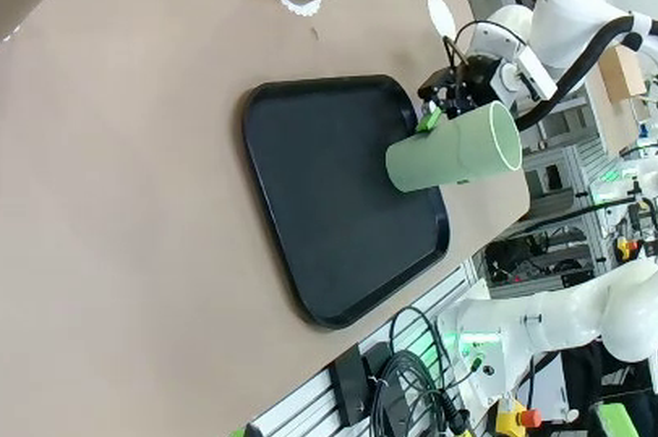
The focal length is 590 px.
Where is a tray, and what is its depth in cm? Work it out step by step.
Pixel: (354, 237)
Opposite edges: (313, 79), (383, 298)
Apparent size = sqrt((383 - 313)^2 + (298 - 79)^2) = 230 px
Actual size ≈ 26.6 cm
Depth = focal length * actual size / apparent size = 590 * 26.6 / 230 = 68.2 cm
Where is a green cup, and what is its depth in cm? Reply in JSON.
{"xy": [477, 144], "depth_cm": 67.8}
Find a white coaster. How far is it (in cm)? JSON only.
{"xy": [307, 10], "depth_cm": 67.3}
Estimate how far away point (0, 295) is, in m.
0.333
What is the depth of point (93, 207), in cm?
40.5
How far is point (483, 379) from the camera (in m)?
1.111
